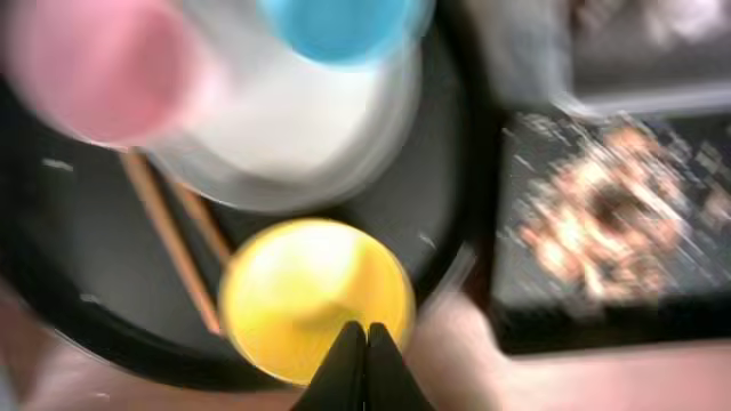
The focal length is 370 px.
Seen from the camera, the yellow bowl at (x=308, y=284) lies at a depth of 0.26 m.
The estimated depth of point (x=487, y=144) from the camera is 0.26 m.
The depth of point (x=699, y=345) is 0.30 m.
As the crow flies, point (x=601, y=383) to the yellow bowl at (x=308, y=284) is 0.28 m.
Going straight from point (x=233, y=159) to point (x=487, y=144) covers 0.18 m.
